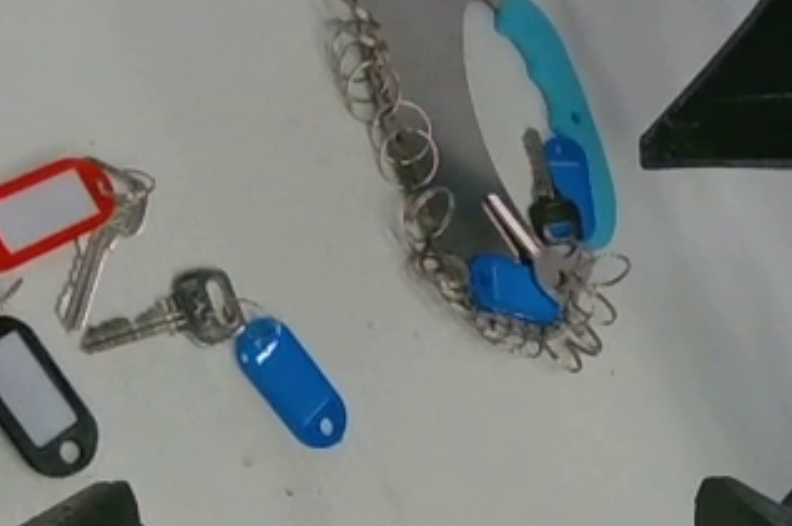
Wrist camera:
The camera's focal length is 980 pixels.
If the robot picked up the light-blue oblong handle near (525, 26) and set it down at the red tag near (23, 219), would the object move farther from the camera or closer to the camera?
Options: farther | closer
closer
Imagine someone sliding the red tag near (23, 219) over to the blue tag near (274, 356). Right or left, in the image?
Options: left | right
right
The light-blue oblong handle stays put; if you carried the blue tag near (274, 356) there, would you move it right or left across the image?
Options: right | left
right
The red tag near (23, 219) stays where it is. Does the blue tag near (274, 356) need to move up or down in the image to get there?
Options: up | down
up
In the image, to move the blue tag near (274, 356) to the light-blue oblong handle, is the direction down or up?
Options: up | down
up
